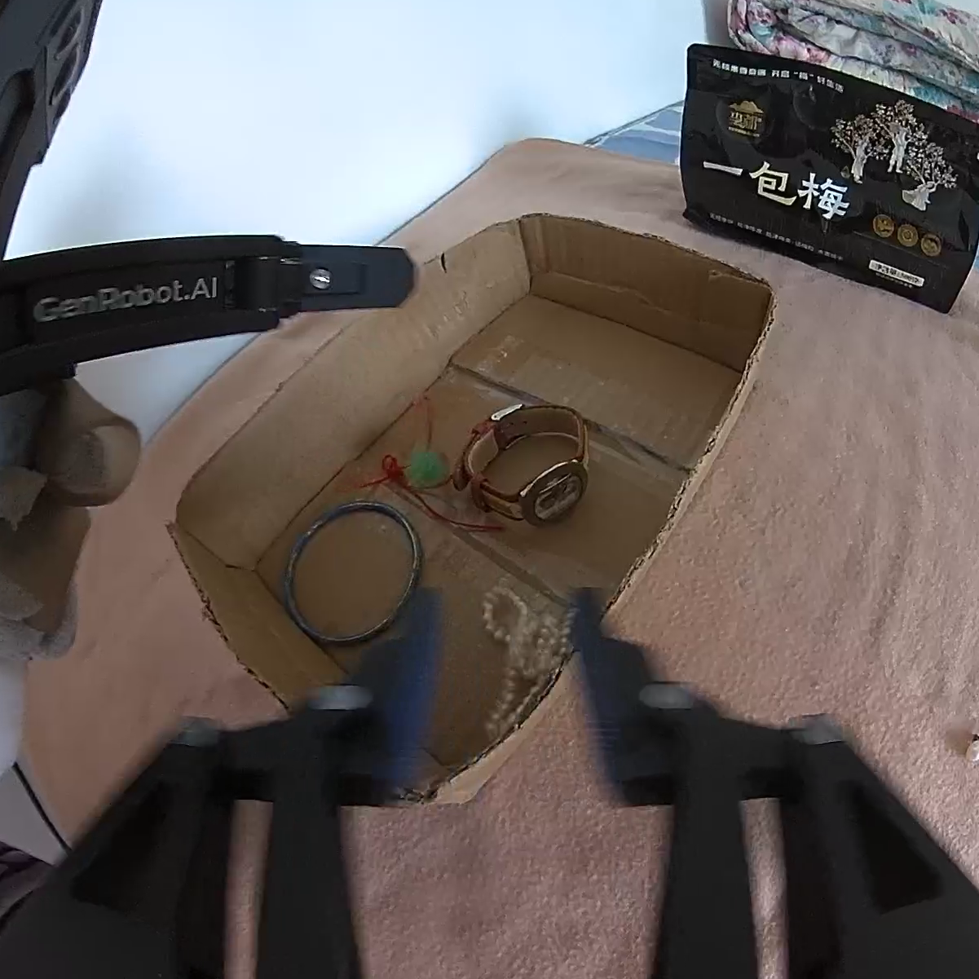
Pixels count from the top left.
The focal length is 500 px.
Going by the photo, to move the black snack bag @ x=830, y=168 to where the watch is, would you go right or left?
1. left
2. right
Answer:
1
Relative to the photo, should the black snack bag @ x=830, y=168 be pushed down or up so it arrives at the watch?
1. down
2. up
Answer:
1
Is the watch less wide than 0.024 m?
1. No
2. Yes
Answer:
1
